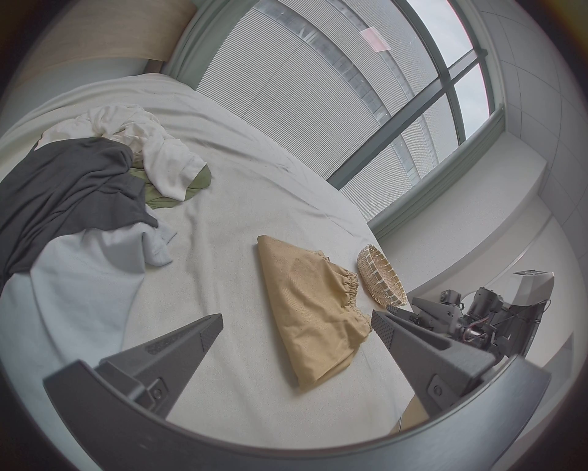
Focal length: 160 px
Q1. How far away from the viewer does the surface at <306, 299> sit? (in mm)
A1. ~242 millimetres

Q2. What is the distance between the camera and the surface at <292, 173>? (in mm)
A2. ~729 millimetres

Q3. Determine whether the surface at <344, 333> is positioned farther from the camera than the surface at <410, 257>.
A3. Nope

